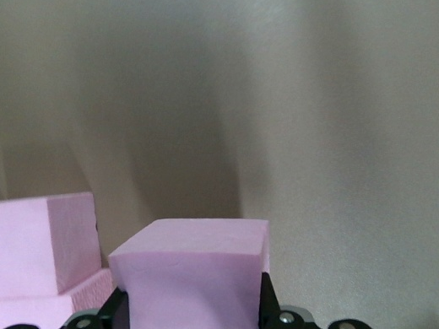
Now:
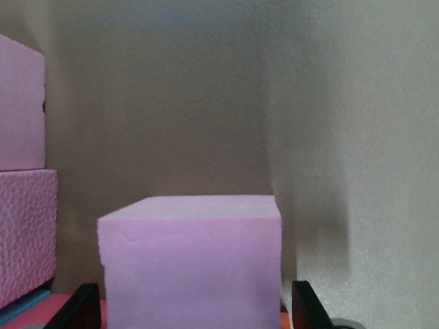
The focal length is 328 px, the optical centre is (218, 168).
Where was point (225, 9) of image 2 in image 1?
[210, 150]
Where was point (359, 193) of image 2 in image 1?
[312, 259]
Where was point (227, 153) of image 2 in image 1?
hidden
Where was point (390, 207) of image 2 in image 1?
[334, 265]
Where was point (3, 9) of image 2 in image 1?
[61, 163]
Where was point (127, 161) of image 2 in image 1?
hidden
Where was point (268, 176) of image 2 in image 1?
hidden
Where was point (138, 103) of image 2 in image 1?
[161, 217]
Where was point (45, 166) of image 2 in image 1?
[101, 264]
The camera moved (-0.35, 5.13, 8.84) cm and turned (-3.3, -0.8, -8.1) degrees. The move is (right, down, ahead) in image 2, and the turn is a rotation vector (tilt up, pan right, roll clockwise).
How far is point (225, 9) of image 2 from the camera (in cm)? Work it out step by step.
Same point in image 1: (210, 150)
Lens distortion: small
With the camera's turn undone = (210, 150) rotated by (3.3, 0.8, 8.1) degrees = (219, 130)
Shift in y = 130 - 9 = 121 px
Pixels from centre = 130 - 168 = -38 px
Depth = (focal length * move down - pixels from centre * move ahead) / shift = (328 * 5.13 - (-38) * 8.84) / 121 = (1682.64 - (-335.92)) / 121 = 2018.56 / 121 = 16.7 cm
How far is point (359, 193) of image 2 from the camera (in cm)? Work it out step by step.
Same point in image 1: (312, 259)
Lens distortion: small
With the camera's turn undone = (312, 259) rotated by (3.3, 0.8, 8.1) degrees = (303, 252)
Shift in y = 252 - 193 = 59 px
Pixels from centre = 252 - 168 = 84 px
Depth = (focal length * move down - pixels from centre * move ahead) / shift = (328 * 5.13 - 84 * 8.84) / 59 = (1682.64 - 742.56) / 59 = 940.08 / 59 = 15.9 cm
